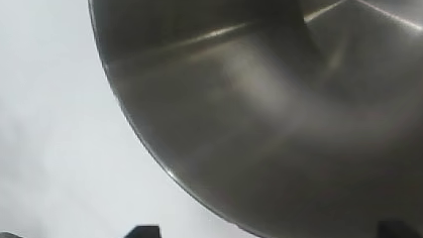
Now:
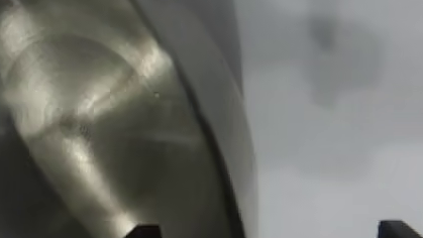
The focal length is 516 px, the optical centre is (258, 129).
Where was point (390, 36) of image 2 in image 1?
out of view
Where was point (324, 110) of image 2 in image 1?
out of view
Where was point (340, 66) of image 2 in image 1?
out of view
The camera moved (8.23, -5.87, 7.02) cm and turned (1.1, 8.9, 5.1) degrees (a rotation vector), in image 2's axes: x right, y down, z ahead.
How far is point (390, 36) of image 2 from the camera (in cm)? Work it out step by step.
In image 1: out of view, so can't triangulate
Depth by eye ≈ 14.4 cm
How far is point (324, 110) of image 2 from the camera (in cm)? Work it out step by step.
In image 1: out of view, so can't triangulate
Depth by eye ≈ 15.3 cm
